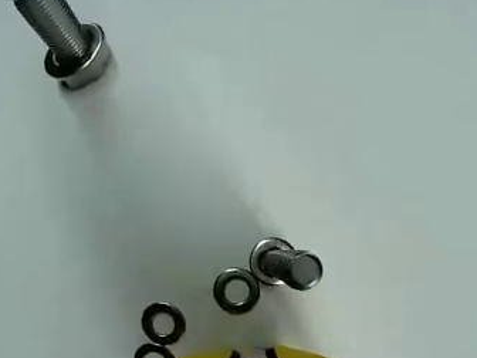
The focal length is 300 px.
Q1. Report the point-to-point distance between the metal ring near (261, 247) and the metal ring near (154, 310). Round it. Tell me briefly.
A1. About 0.05 meters, straight-line.

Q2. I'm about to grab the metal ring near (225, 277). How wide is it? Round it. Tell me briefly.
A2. 0.02 meters wide.

